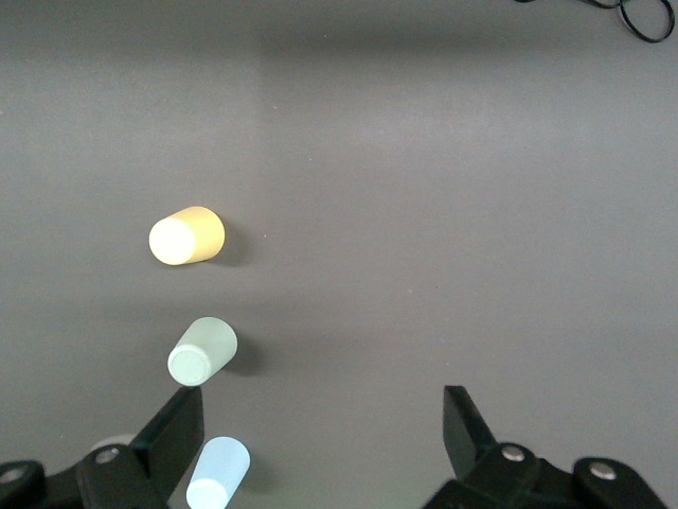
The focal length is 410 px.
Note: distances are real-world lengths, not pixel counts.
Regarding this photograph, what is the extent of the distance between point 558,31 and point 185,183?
0.52m

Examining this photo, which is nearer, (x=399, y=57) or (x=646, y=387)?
(x=399, y=57)

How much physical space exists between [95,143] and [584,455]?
84.1 cm

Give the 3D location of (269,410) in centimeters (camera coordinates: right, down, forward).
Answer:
(-10.9, 23.4, 61.8)

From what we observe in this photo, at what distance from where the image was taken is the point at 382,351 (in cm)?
59.6

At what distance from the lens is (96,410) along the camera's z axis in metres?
0.62

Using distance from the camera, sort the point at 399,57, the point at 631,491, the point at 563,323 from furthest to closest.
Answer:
the point at 563,323
the point at 399,57
the point at 631,491

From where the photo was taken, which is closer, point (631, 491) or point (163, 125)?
point (631, 491)

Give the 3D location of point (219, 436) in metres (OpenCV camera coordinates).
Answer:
(-0.188, 0.278, 0.628)

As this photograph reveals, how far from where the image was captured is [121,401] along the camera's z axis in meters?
0.62

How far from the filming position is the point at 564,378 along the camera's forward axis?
0.60 metres

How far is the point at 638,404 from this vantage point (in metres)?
0.60

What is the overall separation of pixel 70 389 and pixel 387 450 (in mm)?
493

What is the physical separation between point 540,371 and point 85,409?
0.69 m

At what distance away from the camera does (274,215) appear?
56.5cm

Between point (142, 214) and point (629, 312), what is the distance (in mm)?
700

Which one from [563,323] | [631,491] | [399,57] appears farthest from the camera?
[563,323]

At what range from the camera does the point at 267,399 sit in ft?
2.02

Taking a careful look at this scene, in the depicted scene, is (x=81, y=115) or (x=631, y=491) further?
(x=81, y=115)

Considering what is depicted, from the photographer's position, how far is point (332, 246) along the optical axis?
570mm

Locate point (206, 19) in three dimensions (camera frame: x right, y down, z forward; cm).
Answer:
(-17.4, -30.3, 52.1)

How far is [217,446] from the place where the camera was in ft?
2.01

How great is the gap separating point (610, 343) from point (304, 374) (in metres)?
0.45
